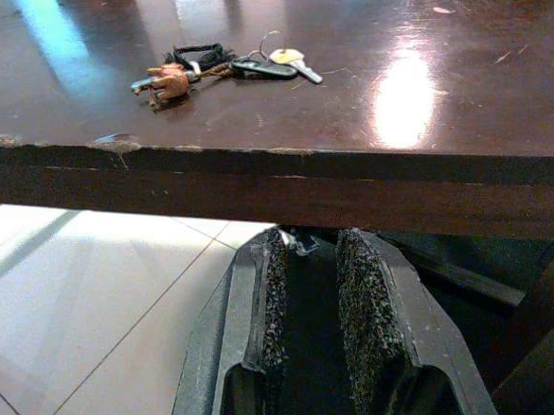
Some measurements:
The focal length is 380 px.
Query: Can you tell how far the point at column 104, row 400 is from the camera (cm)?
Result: 81.9 cm
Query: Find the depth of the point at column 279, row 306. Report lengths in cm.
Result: 8.2 cm
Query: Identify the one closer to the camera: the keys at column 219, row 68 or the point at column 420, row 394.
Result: The point at column 420, row 394
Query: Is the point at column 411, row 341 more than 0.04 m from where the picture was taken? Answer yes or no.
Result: Yes
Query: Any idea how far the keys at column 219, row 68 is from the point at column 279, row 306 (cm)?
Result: 21.7 cm
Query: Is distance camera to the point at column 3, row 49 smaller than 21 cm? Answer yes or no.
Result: No
